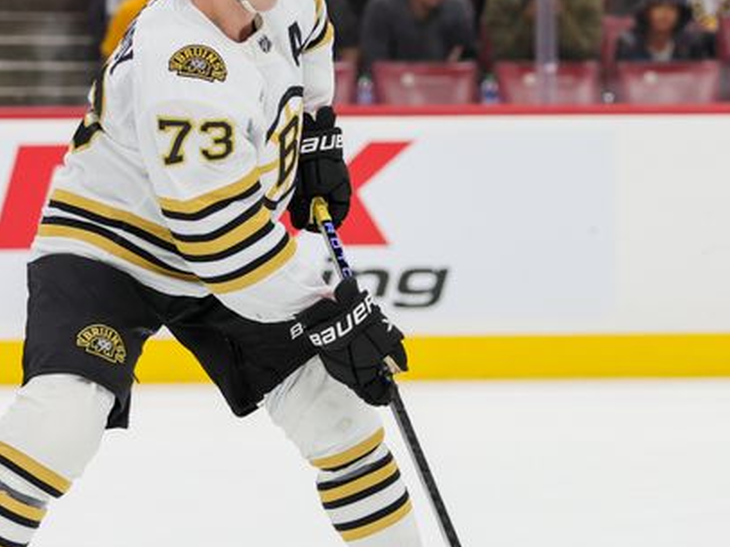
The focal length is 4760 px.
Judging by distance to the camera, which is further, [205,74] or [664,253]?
[664,253]

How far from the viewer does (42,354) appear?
6.70 metres

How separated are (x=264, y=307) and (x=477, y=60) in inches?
319

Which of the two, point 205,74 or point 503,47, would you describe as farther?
point 503,47

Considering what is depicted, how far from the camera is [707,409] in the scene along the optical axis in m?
13.0

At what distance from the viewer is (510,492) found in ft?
34.4

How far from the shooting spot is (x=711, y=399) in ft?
44.2

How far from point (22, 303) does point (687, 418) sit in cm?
237

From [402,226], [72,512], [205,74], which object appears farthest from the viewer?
[402,226]

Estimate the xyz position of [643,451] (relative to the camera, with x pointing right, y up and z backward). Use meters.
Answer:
(0.68, -0.43, -11.64)

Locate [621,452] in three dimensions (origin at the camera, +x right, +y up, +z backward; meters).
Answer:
(0.63, -0.44, -11.59)

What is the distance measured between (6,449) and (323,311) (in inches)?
19.1

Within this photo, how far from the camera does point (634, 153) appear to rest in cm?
1451

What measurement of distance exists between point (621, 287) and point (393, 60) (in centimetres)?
99

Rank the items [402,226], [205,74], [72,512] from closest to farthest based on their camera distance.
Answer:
[205,74]
[72,512]
[402,226]

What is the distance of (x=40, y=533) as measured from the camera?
948cm

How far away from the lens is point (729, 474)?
1094 centimetres

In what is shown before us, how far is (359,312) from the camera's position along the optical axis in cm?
659

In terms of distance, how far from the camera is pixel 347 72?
14.6 metres

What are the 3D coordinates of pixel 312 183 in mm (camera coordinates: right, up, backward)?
(-80, 138, -7297)

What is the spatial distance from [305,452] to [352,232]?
23.8 ft

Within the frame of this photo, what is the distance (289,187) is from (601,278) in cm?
737
